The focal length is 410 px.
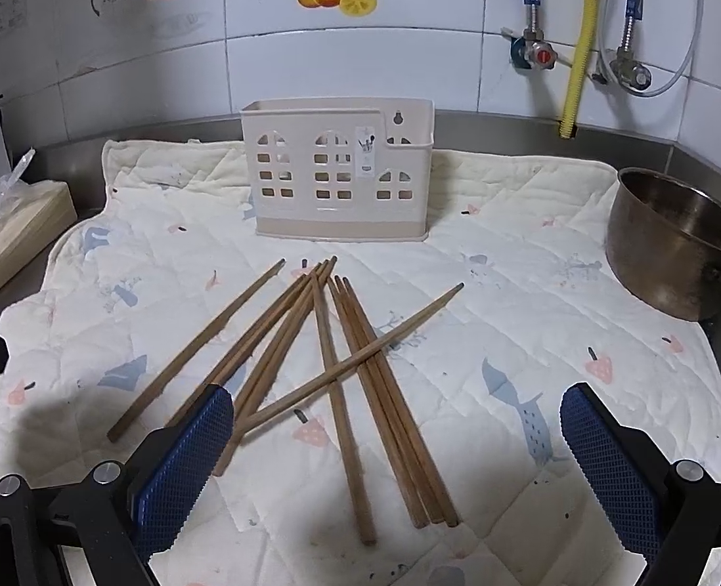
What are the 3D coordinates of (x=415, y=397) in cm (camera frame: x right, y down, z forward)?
(3.7, 7.0, 26.4)

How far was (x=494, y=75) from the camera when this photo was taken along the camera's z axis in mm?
441

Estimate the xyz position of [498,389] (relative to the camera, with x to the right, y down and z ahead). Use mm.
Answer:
(94, 68, 263)

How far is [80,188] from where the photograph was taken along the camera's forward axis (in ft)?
1.803

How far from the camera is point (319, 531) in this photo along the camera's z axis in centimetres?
19.0

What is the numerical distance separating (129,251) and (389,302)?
0.318 meters

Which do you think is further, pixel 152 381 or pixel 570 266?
pixel 570 266

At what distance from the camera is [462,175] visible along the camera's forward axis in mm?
482

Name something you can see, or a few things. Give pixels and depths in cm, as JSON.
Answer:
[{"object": "quilted cloth", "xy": [592, 327], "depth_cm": 30.4}, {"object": "empty cream utensil holder", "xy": [337, 169], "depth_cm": 38.5}, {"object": "metal pot", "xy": [681, 254], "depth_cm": 27.0}]

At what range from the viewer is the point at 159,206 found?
1.651ft

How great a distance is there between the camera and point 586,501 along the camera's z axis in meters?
0.187

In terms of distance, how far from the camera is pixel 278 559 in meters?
0.176

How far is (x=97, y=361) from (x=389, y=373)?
24.6cm

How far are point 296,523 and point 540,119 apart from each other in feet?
1.700

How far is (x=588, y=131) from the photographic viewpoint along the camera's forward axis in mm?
444

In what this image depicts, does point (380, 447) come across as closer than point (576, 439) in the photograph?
No

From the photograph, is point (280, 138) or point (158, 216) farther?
point (158, 216)

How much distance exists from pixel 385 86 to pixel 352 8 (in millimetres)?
113
